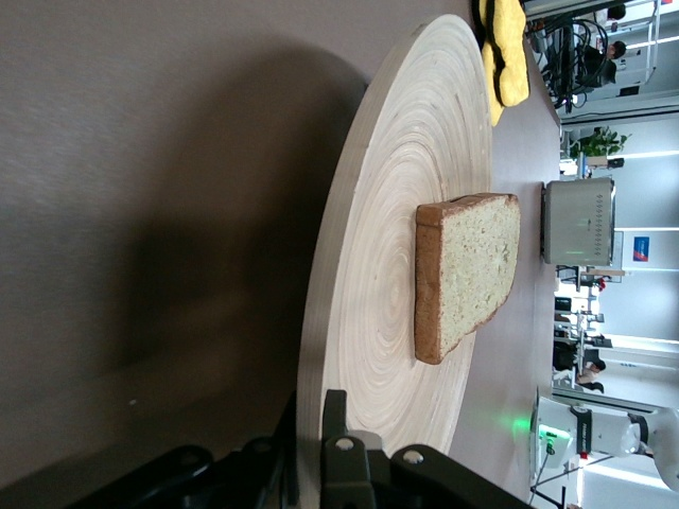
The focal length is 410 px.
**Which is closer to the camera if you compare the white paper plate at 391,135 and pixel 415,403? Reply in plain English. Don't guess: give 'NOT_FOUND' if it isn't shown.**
NOT_FOUND

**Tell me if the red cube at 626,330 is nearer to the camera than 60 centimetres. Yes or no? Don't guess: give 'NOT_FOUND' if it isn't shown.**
NOT_FOUND

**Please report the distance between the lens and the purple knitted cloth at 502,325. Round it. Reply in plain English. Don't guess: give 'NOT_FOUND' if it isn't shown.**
NOT_FOUND

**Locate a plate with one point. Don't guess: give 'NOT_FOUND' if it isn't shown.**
394,212

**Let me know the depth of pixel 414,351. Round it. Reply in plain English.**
Its depth is about 29 centimetres.

